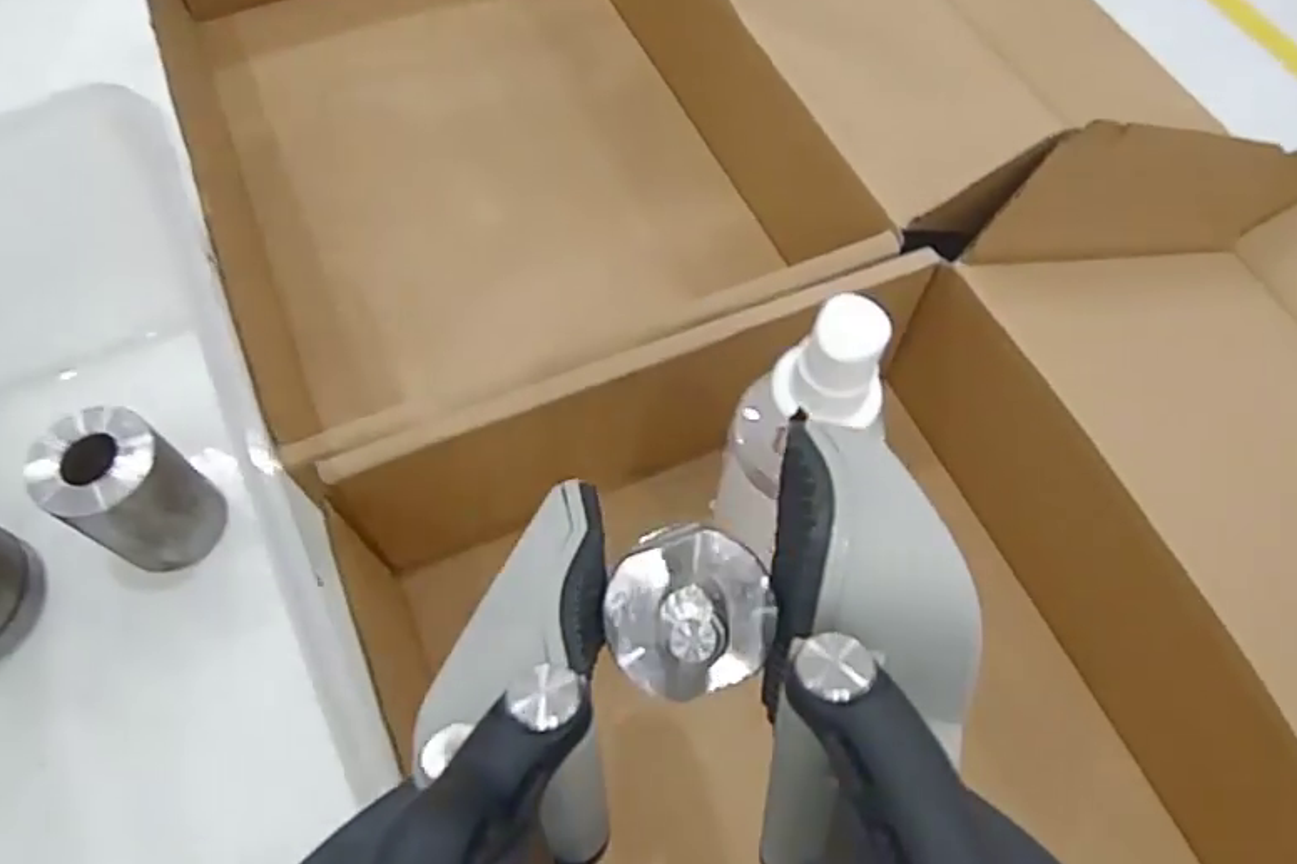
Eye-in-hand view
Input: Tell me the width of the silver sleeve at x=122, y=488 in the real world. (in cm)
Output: 3.8 cm.
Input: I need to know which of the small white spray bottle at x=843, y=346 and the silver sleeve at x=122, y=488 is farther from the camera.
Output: The silver sleeve.
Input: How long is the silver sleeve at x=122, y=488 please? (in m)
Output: 0.062 m.
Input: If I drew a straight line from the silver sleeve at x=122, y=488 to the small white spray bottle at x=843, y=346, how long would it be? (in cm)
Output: 22.0 cm.
